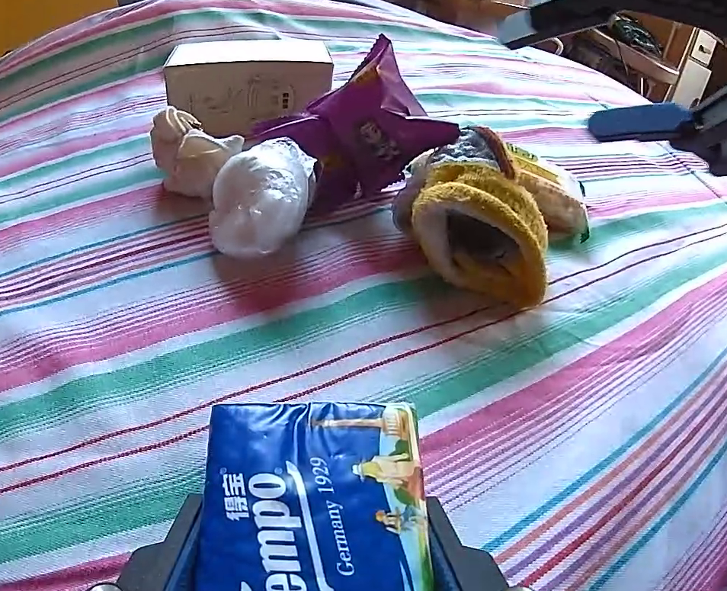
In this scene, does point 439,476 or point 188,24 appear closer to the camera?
point 439,476

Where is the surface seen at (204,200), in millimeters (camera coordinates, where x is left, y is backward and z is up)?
(77, -220, 49)

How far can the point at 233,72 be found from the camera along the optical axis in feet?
0.81

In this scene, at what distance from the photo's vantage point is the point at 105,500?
11.1 centimetres

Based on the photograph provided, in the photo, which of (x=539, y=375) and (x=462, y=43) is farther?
(x=462, y=43)

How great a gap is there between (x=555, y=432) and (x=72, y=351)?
0.18m

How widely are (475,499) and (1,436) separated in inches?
6.18

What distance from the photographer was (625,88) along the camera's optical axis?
591mm

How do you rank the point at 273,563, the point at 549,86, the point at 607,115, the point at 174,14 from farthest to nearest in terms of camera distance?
the point at 549,86 → the point at 174,14 → the point at 607,115 → the point at 273,563

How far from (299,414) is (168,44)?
0.38m

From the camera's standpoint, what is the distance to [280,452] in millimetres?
102

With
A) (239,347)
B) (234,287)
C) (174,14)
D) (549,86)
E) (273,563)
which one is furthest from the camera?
(549,86)

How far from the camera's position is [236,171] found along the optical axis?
0.19 m

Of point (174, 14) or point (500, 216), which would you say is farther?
point (174, 14)

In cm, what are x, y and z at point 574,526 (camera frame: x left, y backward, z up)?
(-7.0, -12.5, -6.9)

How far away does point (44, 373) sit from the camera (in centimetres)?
13.7

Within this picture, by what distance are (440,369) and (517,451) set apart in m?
0.04

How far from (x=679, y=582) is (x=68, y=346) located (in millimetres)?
239

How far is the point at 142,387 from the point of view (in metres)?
0.14

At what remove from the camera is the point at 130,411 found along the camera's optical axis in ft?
0.44

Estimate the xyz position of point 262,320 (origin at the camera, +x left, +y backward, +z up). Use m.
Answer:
(0.037, -0.169, -0.009)

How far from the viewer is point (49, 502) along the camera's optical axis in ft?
0.34
